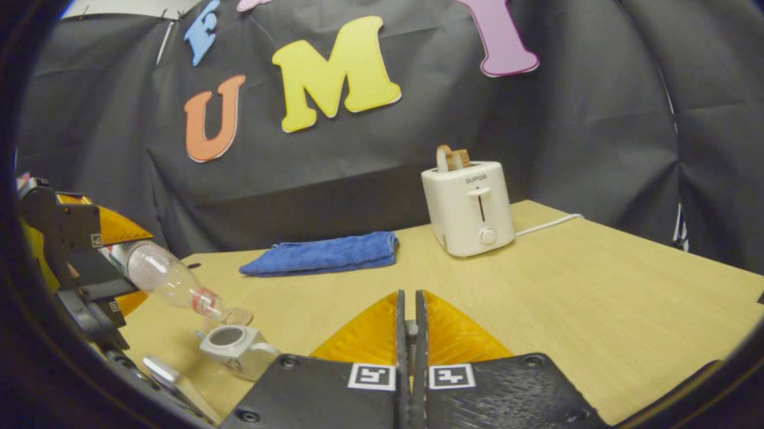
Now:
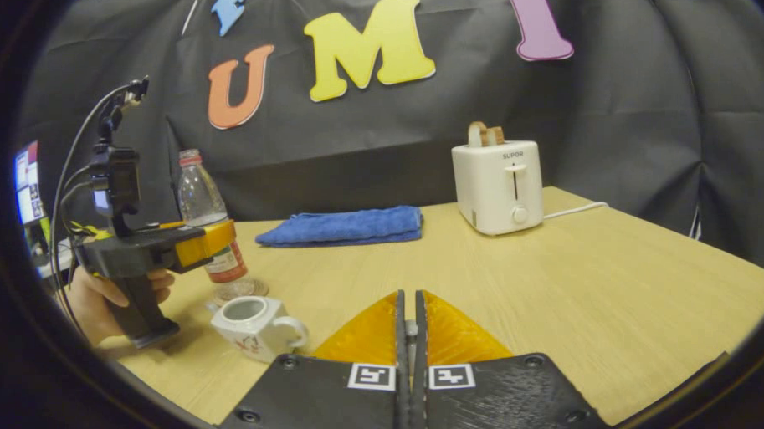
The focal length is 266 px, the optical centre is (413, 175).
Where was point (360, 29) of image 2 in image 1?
[325, 56]
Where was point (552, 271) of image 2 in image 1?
[520, 292]
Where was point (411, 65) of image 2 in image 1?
[377, 91]
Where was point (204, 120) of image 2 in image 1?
[183, 153]
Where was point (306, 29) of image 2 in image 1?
[274, 58]
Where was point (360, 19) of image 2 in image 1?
[325, 46]
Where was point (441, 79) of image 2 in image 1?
[407, 103]
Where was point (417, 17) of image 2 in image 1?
[381, 40]
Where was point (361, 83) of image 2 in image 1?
[330, 112]
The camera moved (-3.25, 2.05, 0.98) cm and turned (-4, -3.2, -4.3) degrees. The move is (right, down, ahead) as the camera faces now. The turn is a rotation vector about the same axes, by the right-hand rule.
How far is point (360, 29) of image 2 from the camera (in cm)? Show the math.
Match in image 1: (325, 56)
Lens distortion: too large to triangulate
Estimated depth: about 64.5 cm
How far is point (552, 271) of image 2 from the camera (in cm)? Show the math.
Match in image 1: (520, 292)
Lens distortion: too large to triangulate
Estimated depth: about 26.7 cm
